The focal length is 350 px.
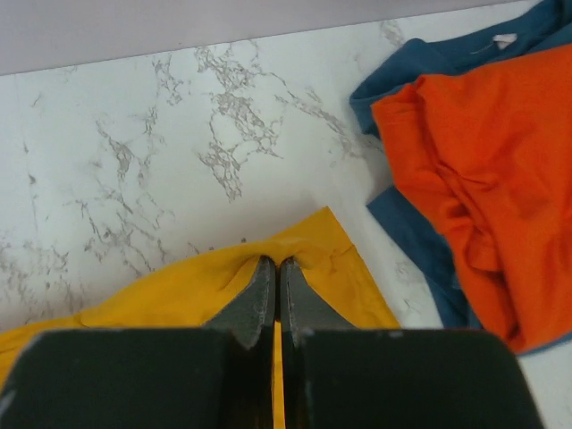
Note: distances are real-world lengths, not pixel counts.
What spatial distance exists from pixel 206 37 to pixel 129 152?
115 millimetres

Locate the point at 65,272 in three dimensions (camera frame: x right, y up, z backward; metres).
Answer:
(-0.164, -0.043, -0.260)

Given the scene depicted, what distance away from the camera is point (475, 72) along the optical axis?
247 mm

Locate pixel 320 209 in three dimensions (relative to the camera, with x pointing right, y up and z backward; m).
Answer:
(0.030, 0.005, -0.286)

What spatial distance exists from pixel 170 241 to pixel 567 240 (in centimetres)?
29.4

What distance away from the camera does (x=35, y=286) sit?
0.843 feet

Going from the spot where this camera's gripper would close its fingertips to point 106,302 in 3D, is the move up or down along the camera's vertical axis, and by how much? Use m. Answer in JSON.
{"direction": "down", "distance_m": 0.041}

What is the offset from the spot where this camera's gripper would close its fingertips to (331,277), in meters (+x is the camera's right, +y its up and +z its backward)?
(0.037, -0.025, -0.109)

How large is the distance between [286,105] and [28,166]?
21.1 centimetres

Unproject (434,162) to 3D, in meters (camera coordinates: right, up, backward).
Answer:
(0.108, 0.038, -0.250)

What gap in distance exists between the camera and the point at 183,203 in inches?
10.89

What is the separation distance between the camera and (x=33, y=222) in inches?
10.37

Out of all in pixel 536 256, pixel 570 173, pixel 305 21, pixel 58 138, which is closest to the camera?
pixel 536 256

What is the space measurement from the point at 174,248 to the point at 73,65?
0.173m

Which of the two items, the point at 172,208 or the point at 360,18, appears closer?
the point at 172,208

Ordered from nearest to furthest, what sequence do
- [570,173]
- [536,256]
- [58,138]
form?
[536,256], [570,173], [58,138]

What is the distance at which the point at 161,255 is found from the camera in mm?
269

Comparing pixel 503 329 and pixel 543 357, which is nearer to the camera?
pixel 503 329

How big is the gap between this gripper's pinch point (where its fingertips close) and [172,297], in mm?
125

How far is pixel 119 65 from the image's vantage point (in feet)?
0.945

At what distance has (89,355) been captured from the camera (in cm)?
3.3

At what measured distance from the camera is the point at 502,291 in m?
0.241

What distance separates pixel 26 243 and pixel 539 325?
0.370 m

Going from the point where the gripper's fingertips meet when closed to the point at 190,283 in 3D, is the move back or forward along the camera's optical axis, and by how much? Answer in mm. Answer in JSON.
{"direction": "forward", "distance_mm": 92}

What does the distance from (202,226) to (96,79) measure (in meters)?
0.150

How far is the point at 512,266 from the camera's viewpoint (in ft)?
0.743

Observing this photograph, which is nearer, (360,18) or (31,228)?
(31,228)
